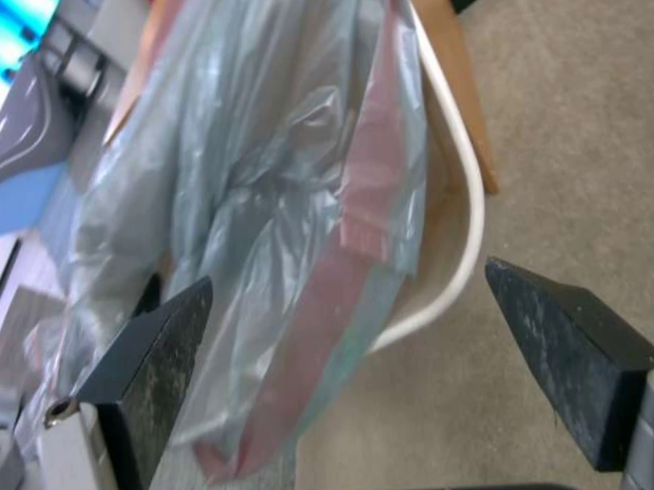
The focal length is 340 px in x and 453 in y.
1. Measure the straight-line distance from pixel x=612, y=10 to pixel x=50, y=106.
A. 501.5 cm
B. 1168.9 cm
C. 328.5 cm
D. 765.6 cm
A
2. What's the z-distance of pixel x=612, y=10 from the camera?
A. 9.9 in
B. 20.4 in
B
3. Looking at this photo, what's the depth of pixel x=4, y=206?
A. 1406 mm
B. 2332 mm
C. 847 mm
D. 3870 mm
D
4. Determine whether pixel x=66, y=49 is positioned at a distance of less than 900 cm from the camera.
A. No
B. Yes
B
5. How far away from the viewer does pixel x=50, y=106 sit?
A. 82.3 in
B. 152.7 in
B
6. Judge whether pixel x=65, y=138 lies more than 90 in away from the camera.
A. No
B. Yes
B
